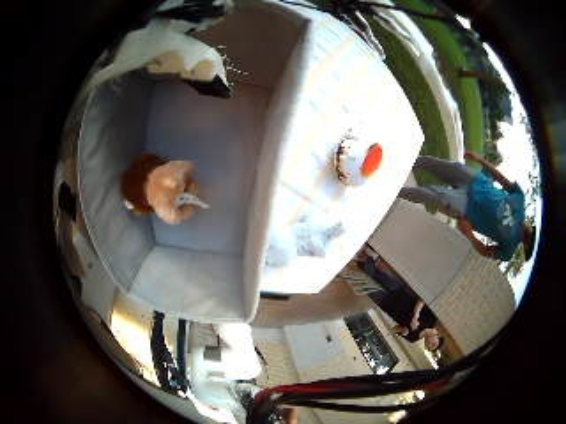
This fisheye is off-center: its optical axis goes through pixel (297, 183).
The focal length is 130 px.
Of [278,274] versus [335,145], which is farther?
[278,274]

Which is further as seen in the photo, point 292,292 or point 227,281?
point 292,292

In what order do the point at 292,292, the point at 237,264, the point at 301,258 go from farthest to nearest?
the point at 292,292, the point at 301,258, the point at 237,264

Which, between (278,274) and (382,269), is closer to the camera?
(278,274)

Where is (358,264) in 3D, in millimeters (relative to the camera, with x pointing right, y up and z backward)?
(892, -963, -1644)

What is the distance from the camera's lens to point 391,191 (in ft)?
1.17

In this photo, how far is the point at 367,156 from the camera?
0.20m

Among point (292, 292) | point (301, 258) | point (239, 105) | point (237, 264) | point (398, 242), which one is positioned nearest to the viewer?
point (239, 105)

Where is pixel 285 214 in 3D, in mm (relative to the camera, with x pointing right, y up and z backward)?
(-19, -40, -274)

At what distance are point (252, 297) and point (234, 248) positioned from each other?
154 millimetres

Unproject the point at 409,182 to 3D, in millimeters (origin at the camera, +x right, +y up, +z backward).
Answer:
(1610, 179, -1499)

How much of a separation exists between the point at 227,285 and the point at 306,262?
0.23 meters

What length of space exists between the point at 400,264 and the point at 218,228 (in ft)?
6.02

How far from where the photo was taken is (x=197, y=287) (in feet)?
0.54

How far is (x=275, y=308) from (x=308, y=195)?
234.4 centimetres

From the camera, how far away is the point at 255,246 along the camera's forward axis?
11.3 centimetres

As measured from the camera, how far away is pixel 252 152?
0.663ft

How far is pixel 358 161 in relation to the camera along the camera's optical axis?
0.678 ft

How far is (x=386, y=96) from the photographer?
0.769ft

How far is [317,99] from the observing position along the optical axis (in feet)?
0.67

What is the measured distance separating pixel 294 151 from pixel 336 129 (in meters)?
0.10

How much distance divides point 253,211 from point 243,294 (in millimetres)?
151

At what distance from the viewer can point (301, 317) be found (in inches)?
82.07
